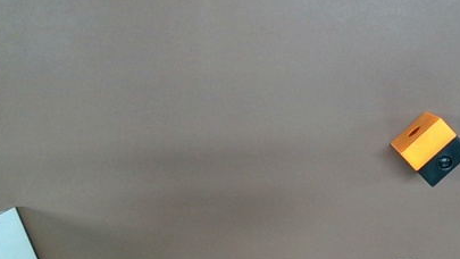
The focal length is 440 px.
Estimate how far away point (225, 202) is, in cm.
67.0
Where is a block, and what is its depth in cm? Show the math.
Location: (429, 145)
Opposite edges: (410, 124), (451, 169)
Size in the image = √((451 - 410)² + (169 - 124)²) = 61 px
Physical size ≈ 8.7 cm
Depth = focal length × physical size / size in the image = 440 × 8.7 / 61 = 62.8 cm
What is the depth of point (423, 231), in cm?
66.8
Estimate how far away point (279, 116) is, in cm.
65.3
